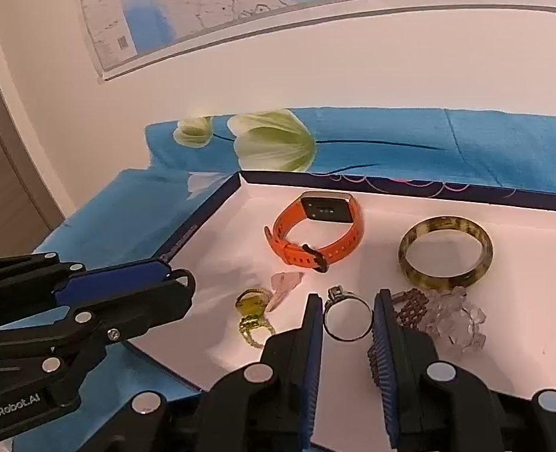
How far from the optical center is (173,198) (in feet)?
1.338

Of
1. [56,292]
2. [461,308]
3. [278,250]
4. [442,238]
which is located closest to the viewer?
[56,292]

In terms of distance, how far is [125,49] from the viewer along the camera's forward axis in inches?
19.61

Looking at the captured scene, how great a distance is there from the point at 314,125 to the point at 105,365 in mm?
296

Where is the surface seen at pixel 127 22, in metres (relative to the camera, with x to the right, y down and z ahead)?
(-0.242, -0.298, 0.456)

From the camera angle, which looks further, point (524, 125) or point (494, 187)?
point (524, 125)

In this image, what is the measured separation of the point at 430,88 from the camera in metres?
0.286

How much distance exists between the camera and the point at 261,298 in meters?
0.233

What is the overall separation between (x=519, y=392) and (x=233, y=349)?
16.6cm

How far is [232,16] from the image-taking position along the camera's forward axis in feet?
1.166

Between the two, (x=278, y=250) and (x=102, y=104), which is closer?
(x=278, y=250)

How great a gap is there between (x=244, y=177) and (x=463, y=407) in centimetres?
30.0

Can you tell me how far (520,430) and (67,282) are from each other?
7.10 inches

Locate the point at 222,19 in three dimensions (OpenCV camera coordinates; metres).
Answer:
(-0.073, -0.232, 0.366)

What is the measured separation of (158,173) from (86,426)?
13.70 inches

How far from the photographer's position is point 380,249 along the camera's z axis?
24.3cm

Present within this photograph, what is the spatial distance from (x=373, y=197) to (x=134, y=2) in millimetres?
440

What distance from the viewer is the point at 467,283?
0.627 ft

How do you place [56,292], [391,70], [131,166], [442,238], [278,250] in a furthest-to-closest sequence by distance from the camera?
1. [131,166]
2. [391,70]
3. [278,250]
4. [442,238]
5. [56,292]

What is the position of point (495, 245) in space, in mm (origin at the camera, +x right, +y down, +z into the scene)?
(140, 14, 206)

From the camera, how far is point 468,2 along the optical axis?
0.217 meters

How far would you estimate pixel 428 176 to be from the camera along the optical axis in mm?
303

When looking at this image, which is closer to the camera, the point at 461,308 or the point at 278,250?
the point at 461,308
